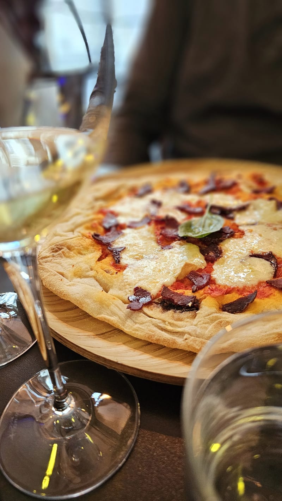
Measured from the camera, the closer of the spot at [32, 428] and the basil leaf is the spot at [32, 428].
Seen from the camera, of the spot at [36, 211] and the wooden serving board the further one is the wooden serving board.
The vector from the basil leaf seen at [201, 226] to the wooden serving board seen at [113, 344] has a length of 0.165 m.
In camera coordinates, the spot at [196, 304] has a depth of 0.486 m.
